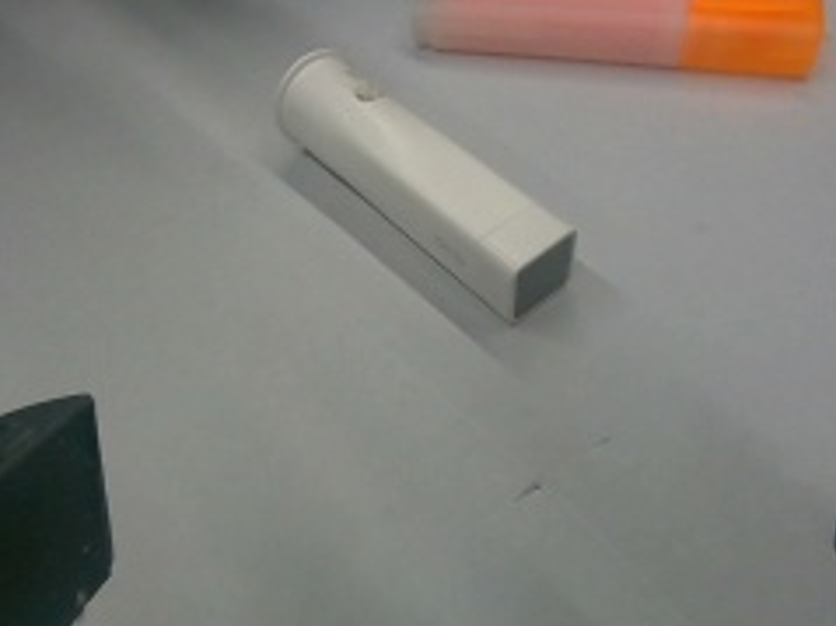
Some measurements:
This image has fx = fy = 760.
[request] Were the white plastic tube at (480, 225) and the orange-capped highlighter at (732, 26) swapped, would the camera then see the orange-capped highlighter at (732, 26) to the left or right of the white plastic tube at (480, 225)?
Options: right | left
[reply] left
[request] If the picture were gradually cropped from its left side, which of the white plastic tube at (480, 225) or the orange-capped highlighter at (732, 26) would survive longer?
Options: the white plastic tube | the orange-capped highlighter
[reply] the orange-capped highlighter
[request] If your eyes travel down the frame, which of the orange-capped highlighter at (732, 26) or the white plastic tube at (480, 225) is the final one they meet?
Options: the orange-capped highlighter | the white plastic tube
[reply] the white plastic tube
